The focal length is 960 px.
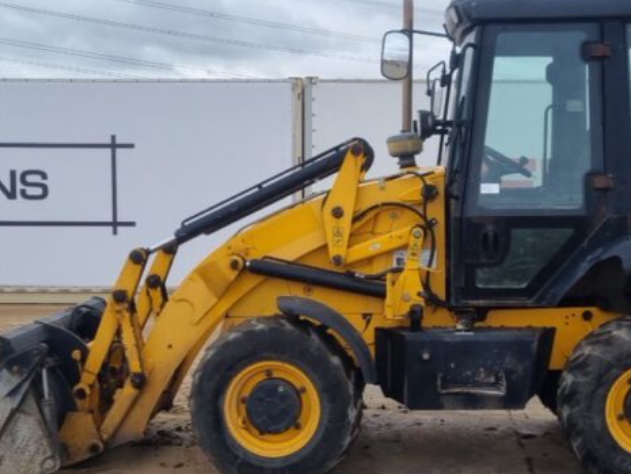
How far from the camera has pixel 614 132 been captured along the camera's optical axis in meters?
4.79

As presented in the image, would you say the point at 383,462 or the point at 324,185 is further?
the point at 324,185

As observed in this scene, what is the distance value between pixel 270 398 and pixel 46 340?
1.29m

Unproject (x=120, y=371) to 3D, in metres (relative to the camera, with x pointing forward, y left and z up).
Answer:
(5.27, 1.05, -0.73)

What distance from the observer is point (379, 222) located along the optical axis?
16.9 ft

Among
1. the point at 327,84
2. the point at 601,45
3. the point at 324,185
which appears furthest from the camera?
the point at 327,84

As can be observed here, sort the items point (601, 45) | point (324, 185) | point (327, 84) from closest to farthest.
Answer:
point (601, 45) → point (324, 185) → point (327, 84)

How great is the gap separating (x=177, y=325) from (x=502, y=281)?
173 centimetres

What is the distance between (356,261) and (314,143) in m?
6.97

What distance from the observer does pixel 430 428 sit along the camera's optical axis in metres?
6.24

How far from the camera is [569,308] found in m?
5.00

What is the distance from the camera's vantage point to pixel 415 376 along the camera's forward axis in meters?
4.87

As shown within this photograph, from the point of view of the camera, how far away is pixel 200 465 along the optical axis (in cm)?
542

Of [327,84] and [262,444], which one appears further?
[327,84]

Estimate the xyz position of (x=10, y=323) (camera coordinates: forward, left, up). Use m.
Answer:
(10.86, 3.38, -0.96)

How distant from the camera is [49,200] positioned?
12.0 m

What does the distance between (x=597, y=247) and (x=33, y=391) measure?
9.67ft

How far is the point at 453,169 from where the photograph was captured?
500 cm

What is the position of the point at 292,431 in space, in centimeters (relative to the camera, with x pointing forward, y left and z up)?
(487, 12, -98)

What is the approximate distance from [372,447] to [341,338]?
1.16 meters

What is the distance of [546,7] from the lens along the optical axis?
15.8 feet

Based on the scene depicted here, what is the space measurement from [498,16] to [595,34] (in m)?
0.49

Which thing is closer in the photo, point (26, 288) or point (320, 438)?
point (320, 438)
